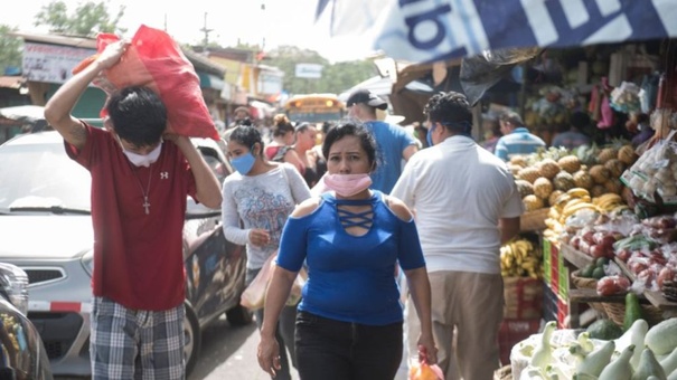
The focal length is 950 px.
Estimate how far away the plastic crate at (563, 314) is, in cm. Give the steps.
Endpoints: (559, 297), (562, 327)
True size ≈ 23.2 cm
Apparent size = sqrt((562 - 559)^2 + (327 - 297)^2) = 30 px
Depth = focal length * true size / apparent size = 950 * 23.2 / 30 = 734.7 cm
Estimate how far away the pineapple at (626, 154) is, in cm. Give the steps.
Endpoints: (619, 148), (634, 161)
True size ≈ 17.9 cm
Apparent size = sqrt((634 - 619)^2 + (161 - 148)^2) = 20 px
Depth = focal length * true size / apparent size = 950 * 17.9 / 20 = 850.2 cm
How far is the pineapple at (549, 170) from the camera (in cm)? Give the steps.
Endpoints: (538, 168), (560, 168)
True size ≈ 20.1 cm
Apparent size = 560 - 538 = 22 px
Depth = focal length * true size / apparent size = 950 * 20.1 / 22 = 868.0 cm
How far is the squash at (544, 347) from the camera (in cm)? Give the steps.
Endpoints: (556, 321), (536, 367)
True size ≈ 24.6 cm
Apparent size = sqrt((556 - 536)^2 + (367 - 321)^2) = 50 px
Depth = focal length * true size / apparent size = 950 * 24.6 / 50 = 467.4 cm
